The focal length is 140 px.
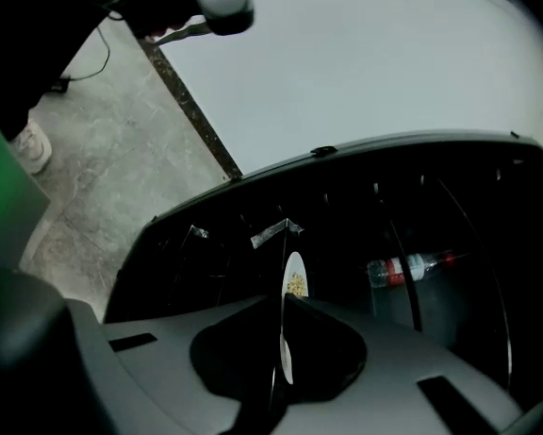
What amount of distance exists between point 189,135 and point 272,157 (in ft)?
1.353

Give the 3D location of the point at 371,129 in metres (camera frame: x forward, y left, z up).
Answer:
(0.506, -0.449, 0.409)

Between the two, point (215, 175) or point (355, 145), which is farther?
point (215, 175)

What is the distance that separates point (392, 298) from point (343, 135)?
647 millimetres

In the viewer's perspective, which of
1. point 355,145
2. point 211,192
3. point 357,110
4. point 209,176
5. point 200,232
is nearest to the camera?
point 355,145

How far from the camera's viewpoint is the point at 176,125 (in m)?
0.507

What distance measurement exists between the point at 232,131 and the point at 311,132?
36.4cm

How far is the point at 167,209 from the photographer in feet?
1.529

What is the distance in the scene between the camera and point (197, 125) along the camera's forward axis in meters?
0.596

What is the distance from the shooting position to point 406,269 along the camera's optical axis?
103mm

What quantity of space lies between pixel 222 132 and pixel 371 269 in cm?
78.7

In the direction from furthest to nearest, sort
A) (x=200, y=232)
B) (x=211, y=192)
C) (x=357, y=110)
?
(x=357, y=110)
(x=200, y=232)
(x=211, y=192)

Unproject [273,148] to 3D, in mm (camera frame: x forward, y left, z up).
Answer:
(652, -8, 332)

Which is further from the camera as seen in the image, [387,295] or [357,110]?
[357,110]

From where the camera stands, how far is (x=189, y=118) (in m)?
0.564

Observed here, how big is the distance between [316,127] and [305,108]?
0.313ft

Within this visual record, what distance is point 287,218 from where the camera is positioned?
0.221m

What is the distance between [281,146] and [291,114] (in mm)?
153

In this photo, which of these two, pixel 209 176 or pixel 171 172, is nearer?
pixel 171 172

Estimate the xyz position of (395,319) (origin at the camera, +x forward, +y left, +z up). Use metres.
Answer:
(0.199, -0.264, -0.219)

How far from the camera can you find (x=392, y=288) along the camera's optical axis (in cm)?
23.7

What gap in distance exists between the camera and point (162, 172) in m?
0.455

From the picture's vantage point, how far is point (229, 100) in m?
0.510
